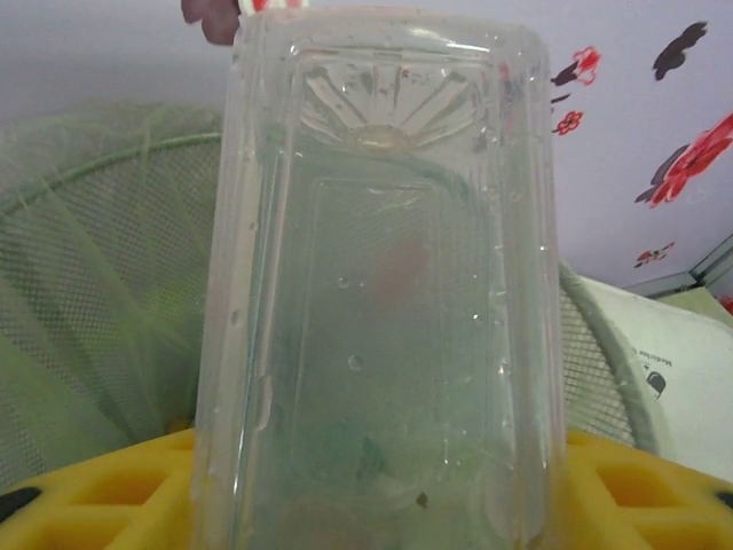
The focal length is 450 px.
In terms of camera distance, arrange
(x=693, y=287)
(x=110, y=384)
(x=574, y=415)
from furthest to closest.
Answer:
(x=693, y=287) > (x=110, y=384) > (x=574, y=415)

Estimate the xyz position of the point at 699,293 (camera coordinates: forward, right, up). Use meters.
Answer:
(0.684, 0.511, -0.030)

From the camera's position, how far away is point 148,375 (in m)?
0.287

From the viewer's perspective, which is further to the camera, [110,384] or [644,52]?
[644,52]

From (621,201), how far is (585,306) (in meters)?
0.329

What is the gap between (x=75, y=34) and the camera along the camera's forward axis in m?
0.185

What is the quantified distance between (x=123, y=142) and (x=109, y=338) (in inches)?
4.21

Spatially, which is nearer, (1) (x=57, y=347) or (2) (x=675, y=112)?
(1) (x=57, y=347)

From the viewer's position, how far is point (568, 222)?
45.6 centimetres

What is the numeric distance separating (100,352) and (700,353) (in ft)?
1.760

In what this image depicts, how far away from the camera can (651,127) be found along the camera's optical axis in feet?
1.267

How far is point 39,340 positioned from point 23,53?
0.121 metres

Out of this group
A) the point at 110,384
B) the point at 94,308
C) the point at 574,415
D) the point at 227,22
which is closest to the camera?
the point at 574,415

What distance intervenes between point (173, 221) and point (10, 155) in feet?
0.248

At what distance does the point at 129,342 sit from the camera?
0.848 ft

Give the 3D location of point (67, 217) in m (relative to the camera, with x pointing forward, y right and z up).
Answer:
(0.190, -0.128, 0.024)

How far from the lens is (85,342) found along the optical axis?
0.745 ft

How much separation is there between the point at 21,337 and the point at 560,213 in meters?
0.425

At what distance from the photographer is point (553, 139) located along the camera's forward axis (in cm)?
35.0

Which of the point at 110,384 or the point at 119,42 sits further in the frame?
the point at 110,384

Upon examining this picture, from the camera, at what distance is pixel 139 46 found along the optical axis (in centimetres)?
19.7

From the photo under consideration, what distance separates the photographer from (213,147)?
22.6cm

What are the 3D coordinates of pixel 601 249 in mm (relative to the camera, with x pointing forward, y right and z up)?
(536, 282, 30)
